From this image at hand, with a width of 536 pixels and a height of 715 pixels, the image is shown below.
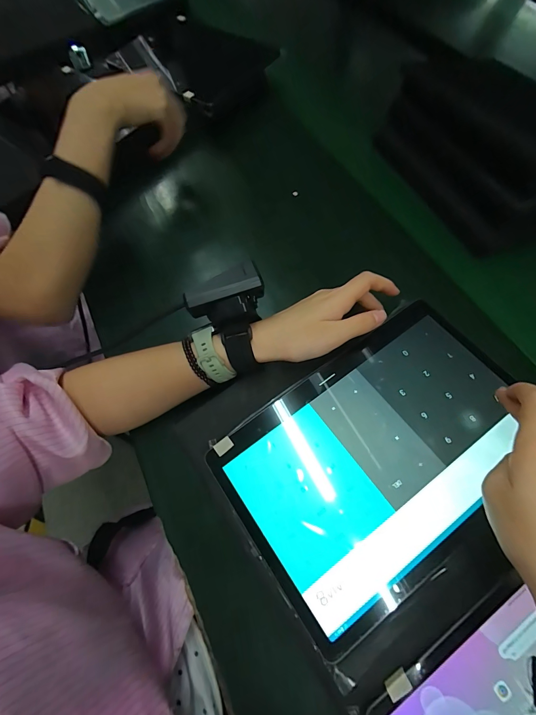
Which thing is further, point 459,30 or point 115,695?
point 459,30

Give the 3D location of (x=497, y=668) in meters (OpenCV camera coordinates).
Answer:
(0.146, 0.199, 0.202)

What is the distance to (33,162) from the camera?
0.439 meters

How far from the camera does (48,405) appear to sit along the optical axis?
27.1cm

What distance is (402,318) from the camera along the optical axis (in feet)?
1.002

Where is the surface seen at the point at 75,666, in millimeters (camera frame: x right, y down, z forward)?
(-122, 195, 200)

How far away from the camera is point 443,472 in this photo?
249mm

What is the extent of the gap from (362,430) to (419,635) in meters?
0.138

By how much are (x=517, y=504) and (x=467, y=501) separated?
0.227ft

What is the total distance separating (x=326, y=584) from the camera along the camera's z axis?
0.227 m

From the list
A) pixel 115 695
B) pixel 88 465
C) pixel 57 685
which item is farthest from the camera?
pixel 88 465

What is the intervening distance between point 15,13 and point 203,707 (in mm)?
1162

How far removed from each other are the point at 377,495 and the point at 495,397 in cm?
13.1

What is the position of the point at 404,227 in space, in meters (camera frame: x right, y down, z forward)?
(0.213, -0.203, 0.495)

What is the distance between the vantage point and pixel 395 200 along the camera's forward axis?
0.484 m

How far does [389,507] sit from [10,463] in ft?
0.906

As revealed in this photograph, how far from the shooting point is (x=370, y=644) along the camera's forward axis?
0.698ft

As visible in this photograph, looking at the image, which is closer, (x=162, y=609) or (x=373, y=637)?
(x=373, y=637)

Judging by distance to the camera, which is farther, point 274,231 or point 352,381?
point 274,231

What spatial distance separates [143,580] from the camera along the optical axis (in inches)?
14.39

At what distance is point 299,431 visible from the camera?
0.271m

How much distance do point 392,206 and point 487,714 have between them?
0.541m

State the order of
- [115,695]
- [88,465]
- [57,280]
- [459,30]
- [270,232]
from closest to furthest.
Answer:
1. [115,695]
2. [88,465]
3. [57,280]
4. [270,232]
5. [459,30]
